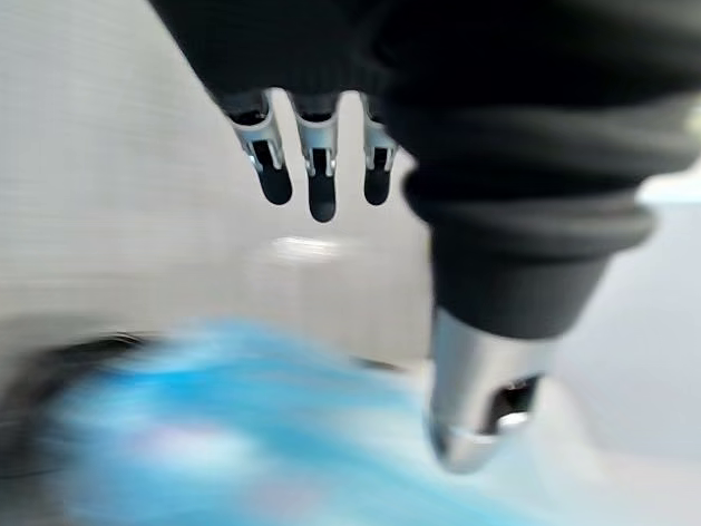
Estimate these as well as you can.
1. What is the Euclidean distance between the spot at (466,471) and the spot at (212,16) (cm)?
roughly 12.3 cm
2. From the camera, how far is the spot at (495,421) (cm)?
roughly 7.9 cm
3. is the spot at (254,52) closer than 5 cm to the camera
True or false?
false
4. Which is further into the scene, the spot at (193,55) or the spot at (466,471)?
the spot at (466,471)
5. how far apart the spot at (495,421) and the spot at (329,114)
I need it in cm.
roughly 11.4 cm
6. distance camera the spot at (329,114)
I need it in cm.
roughly 12.7 cm
